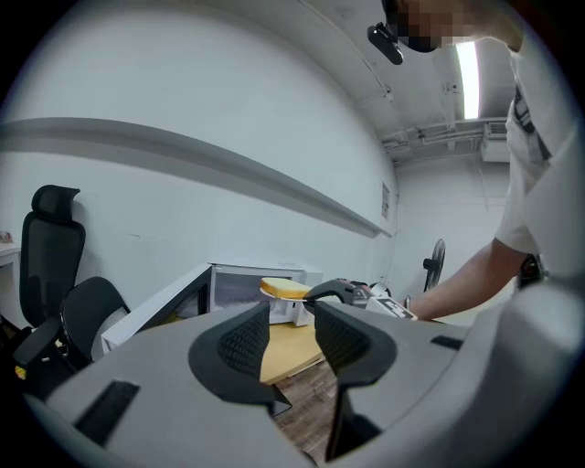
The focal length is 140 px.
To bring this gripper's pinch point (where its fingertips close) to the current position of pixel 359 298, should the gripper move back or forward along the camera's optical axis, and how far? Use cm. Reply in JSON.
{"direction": "forward", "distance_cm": 7.9}

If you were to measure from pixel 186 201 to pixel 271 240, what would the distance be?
600 millimetres

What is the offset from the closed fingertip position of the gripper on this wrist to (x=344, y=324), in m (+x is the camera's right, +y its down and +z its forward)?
(0.025, 0.005, -0.034)

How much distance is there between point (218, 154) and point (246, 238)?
1.745 feet

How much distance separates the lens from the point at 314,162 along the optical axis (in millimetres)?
1002

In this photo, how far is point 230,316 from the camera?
7.8 centimetres

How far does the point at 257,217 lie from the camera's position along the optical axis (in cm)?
91.3

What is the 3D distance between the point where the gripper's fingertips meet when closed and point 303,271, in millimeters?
450

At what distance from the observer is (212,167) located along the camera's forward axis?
0.71 meters

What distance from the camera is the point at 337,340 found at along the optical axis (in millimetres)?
79

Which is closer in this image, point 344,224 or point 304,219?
point 304,219

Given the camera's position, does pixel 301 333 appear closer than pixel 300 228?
Yes

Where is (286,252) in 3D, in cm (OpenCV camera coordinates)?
(-4.6, 15.4, 107.7)

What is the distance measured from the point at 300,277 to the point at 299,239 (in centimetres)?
61.9

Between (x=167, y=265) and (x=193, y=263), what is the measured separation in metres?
0.14

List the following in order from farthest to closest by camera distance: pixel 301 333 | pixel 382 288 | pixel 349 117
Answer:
1. pixel 349 117
2. pixel 301 333
3. pixel 382 288

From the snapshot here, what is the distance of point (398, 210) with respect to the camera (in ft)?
8.22

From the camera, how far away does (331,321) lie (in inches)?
3.51

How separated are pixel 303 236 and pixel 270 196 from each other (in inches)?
17.19

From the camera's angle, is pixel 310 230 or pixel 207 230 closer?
pixel 207 230

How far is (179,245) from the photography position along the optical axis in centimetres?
63.0

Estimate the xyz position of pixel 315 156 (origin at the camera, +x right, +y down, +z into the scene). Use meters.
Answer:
(0.186, -0.610, 1.006)

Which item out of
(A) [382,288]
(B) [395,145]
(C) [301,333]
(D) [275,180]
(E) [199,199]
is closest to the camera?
(A) [382,288]

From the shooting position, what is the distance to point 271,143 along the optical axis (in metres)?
0.77

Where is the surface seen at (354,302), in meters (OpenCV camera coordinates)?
(0.095, 0.106, 0.188)

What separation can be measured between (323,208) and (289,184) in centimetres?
48.9

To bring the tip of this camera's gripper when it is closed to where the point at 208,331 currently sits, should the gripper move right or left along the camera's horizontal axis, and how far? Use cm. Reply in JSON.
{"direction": "left", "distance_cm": 5.3}
